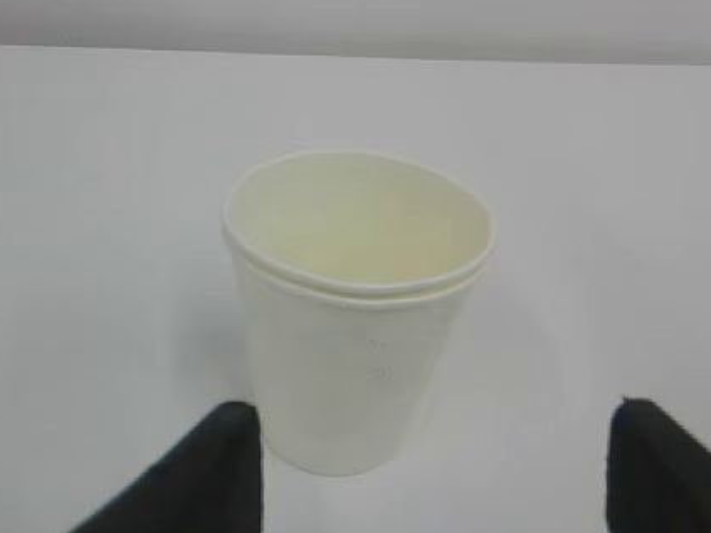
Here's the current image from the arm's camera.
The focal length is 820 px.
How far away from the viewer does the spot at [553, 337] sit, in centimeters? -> 32.5
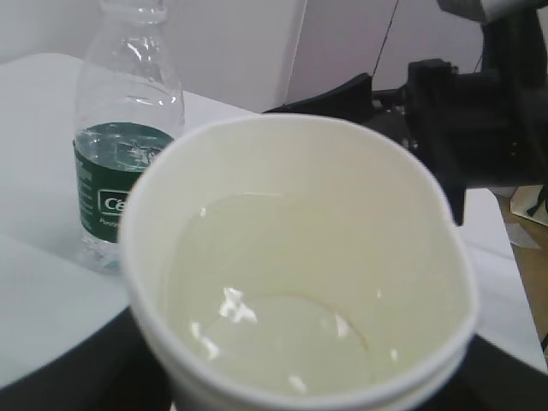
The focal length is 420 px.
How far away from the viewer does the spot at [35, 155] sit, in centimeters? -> 35.6
